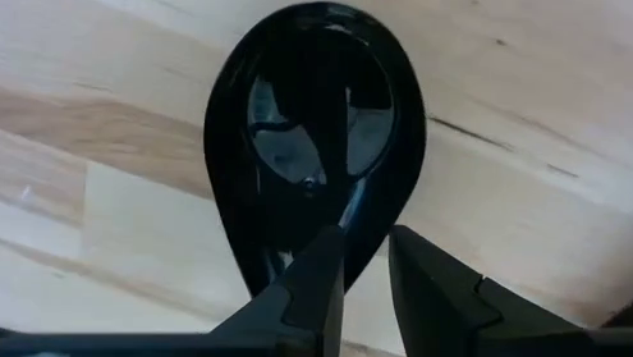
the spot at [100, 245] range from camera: 13.5 cm.
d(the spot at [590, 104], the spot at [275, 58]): 7.3 cm.
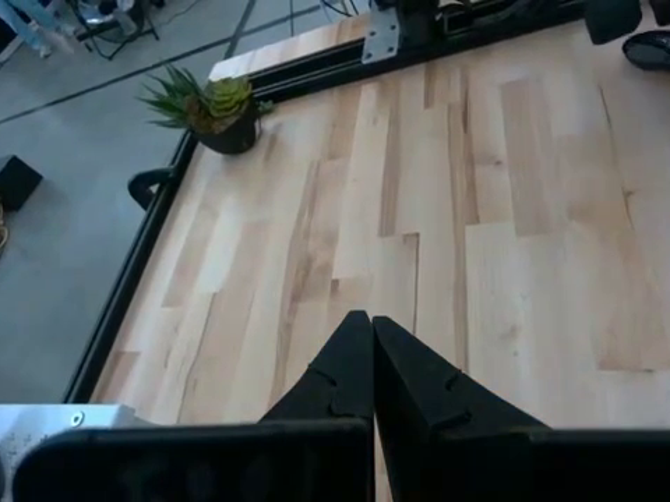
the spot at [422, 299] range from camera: 39.9 cm.
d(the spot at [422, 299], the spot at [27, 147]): 391.5 cm.
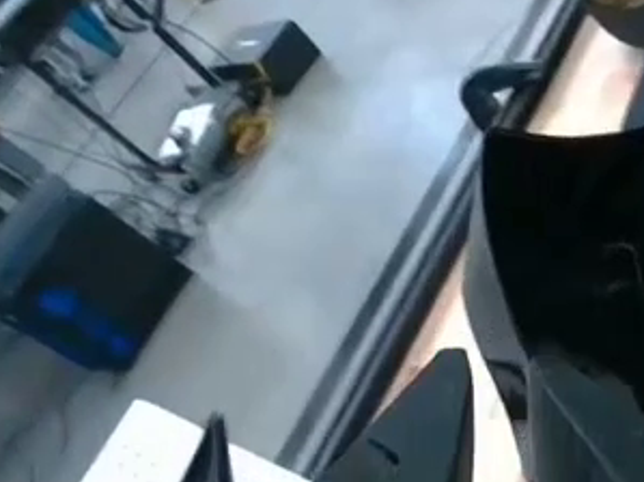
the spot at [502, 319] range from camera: 12.4 cm.
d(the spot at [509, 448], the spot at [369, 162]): 214.9 cm.
